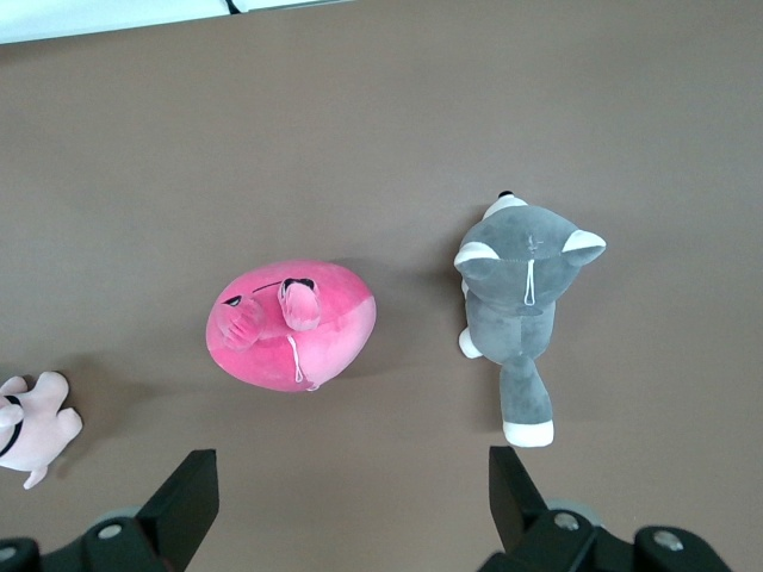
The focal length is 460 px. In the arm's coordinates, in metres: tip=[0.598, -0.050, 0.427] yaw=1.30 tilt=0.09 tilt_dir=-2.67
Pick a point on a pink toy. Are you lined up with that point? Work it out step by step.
Pink toy: at (292, 324)
Spot straight below the gripper: (393, 317)
Gap right in the image ≈ -0.085 m
Gap up in the image ≈ 0.015 m
Image right, in the arm's axes = (cos(yaw), sin(yaw)) = (cos(1.30), sin(1.30)) = (0.267, 0.964)
Image up, in the arm's axes = (-sin(yaw), cos(yaw)) = (-0.964, 0.267)
Move = gap right × image right + gap up × image up = -0.085 × (0.267, 0.964) + 0.015 × (-0.964, 0.267) = (-0.037, -0.078) m
Goal = tip + move = (0.598, -0.050) + (-0.037, -0.078) = (0.561, -0.128) m
Distance to move = √((-0.037)² + (-0.078)²) = 0.086 m
Lined up (within 0.02 m)? 0.086 ≥ 0.02, so no
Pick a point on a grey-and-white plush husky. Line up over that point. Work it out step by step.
Grey-and-white plush husky: at (526, 304)
Spot straight below the gripper: (393, 317)
Gap right in the image ≈ 0.134 m
Gap up in the image ≈ 0.028 m
Image right, in the arm's axes = (cos(yaw), sin(yaw)) = (cos(1.30), sin(1.30)) = (0.267, 0.964)
Image up, in the arm's axes = (-sin(yaw), cos(yaw)) = (-0.964, 0.267)
Move = gap right × image right + gap up × image up = 0.134 × (0.267, 0.964) + 0.028 × (-0.964, 0.267) = (0.009, 0.137) m
Goal = tip + move = (0.598, -0.050) + (0.009, 0.137) = (0.607, 0.087) m
Distance to move = √(0.009² + 0.137²) = 0.137 m
Lined up before the move (within 0.02 m)? 0.137 ≥ 0.02, so no
